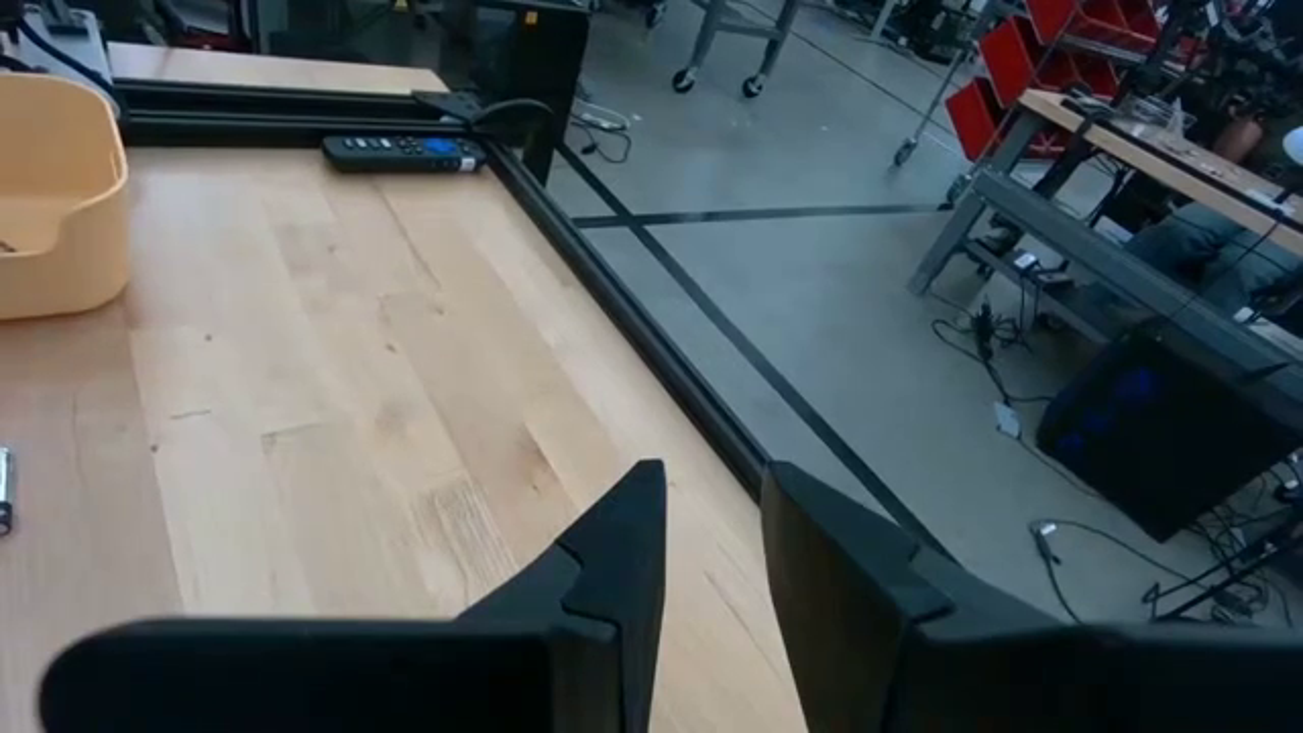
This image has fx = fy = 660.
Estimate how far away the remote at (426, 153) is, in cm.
56.9
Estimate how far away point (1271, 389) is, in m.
1.746
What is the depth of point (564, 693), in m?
0.037
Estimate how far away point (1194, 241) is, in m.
2.735
